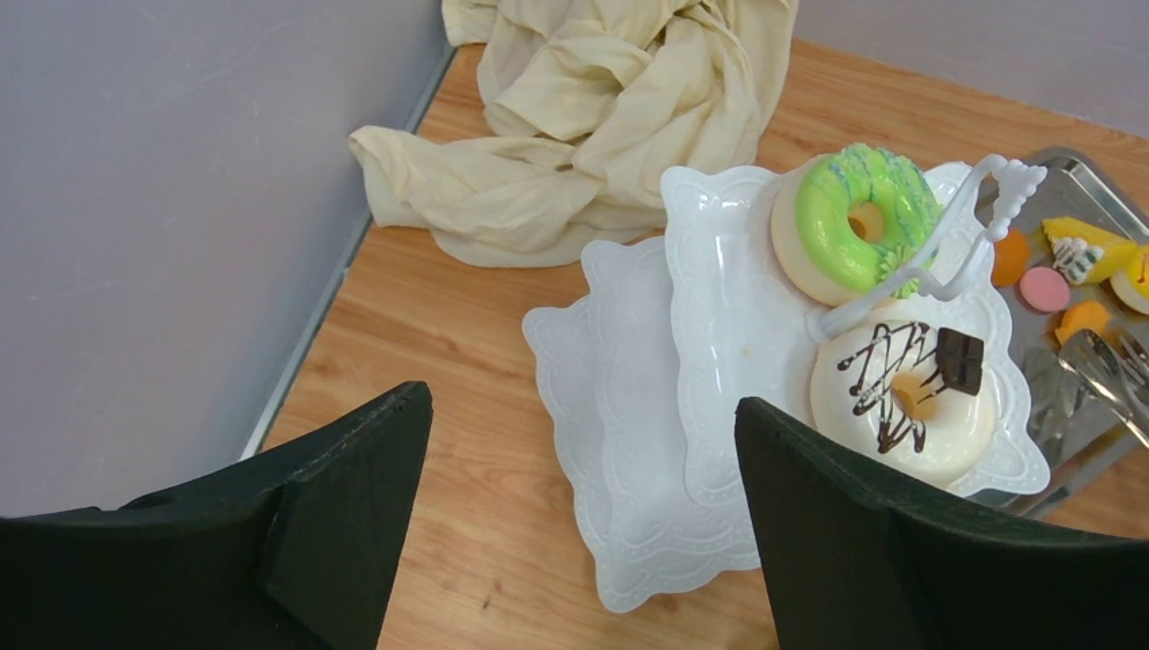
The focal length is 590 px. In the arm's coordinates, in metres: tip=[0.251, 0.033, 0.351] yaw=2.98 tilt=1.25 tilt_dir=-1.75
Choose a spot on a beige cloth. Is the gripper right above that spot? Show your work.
Beige cloth: at (632, 84)
Where the gripper would land: (565, 512)
Offset right in the image ≈ 0.043 m
Offset up in the image ≈ 0.330 m
Image right, in the arm's axes = (cos(yaw), sin(yaw)) = (cos(2.98), sin(2.98)) = (-0.987, 0.161)
Image up, in the arm's axes = (-sin(yaw), cos(yaw)) = (-0.161, -0.987)
Move = offset right × image right + offset up × image up = 0.043 × (-0.987, 0.161) + 0.330 × (-0.161, -0.987) = (-0.096, -0.319) m
New position = tip + move = (0.251, 0.033) + (-0.096, -0.319) = (0.155, -0.286) m
Distance to move = √((-0.096)² + (-0.319)²) = 0.333 m
Lined up (within 0.02 m)? 0.333 ≥ 0.02, so no
